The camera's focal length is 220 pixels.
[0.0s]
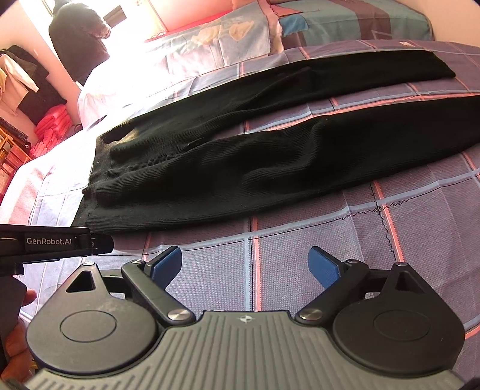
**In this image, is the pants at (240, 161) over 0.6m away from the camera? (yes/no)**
no

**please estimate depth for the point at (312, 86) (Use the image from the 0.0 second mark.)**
Its depth is about 0.340m.

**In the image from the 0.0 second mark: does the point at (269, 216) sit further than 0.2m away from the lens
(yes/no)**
yes

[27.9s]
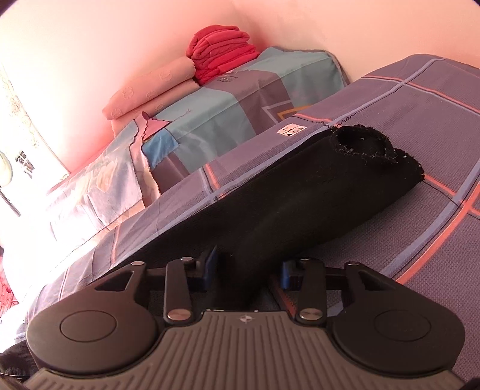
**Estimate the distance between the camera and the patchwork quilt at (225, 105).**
Somewhere near 0.660m.

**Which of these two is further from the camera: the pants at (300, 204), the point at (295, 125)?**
The point at (295, 125) lies farther out.

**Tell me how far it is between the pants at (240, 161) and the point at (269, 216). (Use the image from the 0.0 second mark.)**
Best guess: 0.082m.

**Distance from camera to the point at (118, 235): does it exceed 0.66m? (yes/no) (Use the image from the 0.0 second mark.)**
no

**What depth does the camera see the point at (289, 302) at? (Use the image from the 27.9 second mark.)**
It's about 0.119m away.

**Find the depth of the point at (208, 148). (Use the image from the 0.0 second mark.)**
I'd estimate 0.302m.

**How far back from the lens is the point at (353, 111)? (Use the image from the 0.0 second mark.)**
Around 0.268m.

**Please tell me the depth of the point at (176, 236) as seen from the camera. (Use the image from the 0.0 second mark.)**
Maybe 0.283m.

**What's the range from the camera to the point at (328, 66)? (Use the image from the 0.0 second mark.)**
Close to 0.352m.

